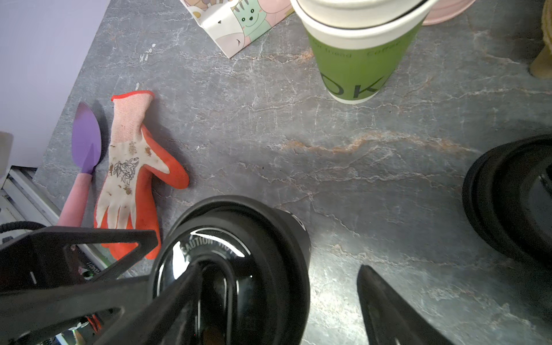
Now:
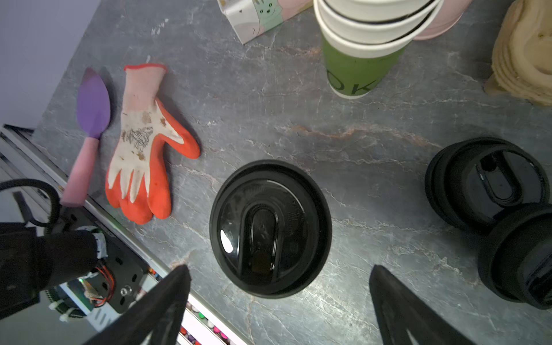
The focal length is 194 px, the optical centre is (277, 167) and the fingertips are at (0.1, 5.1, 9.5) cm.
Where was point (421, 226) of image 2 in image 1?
[465, 260]
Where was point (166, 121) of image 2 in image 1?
[151, 150]
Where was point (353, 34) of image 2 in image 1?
[341, 17]
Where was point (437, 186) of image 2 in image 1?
[481, 204]
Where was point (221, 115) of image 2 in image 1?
[210, 137]
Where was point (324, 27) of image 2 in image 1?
[304, 17]
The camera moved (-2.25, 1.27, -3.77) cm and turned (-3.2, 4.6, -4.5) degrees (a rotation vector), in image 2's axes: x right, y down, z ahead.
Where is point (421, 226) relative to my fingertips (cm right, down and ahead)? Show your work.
Same point in image 1: (465, 260)
Lens distortion: small
Corrected for the turn = (465, 260) rotated by (3.2, -4.6, 4.5) degrees = (426, 254)
Shift in y = 254 − 226 = 28 px
Pixels from centre = 254 − 167 = 87 px
Depth = (focal length × move down − pixels from centre × move ahead) / shift = (194 × 1.27 − 87 × (-3.77)) / 28 = (246.38 − (-327.99)) / 28 = 574.37 / 28 = 20.5 cm
Right of the camera ≈ 15.3 cm
Down from the camera ≈ 5.9 cm
From the fingertips = (right, down, depth) − fingertips = (15.3, 5.9, 20.5) − (0.1, 5.1, 9.5) = (15.2, 0.8, 11.0) cm
Between the fingers? no
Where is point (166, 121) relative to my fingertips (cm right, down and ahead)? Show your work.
Same point in image 1: (151, 150)
Lens distortion: small
Corrected for the turn = (151, 150) rotated by (3.2, -4.6, 4.5) degrees = (129, 127)
Shift in x = 129 − 166 = -37 px
Pixels from centre = 129 − 277 = -148 px
Depth = (focal length × move right − pixels from centre × move ahead) / shift = (194 × (-2.25) − (-148) × (-3.77)) / (-37) = (-436.5 − 557.96) / (-37) = -994.46 / (-37) = 26.9 cm
Right of the camera ≈ -15.5 cm
Down from the camera ≈ -6.0 cm
From the fingertips = (right, down, depth) − fingertips = (-15.5, -6.0, 26.9) − (0.1, 5.1, 9.5) = (-15.6, -11.1, 17.4) cm
Between the fingers? no
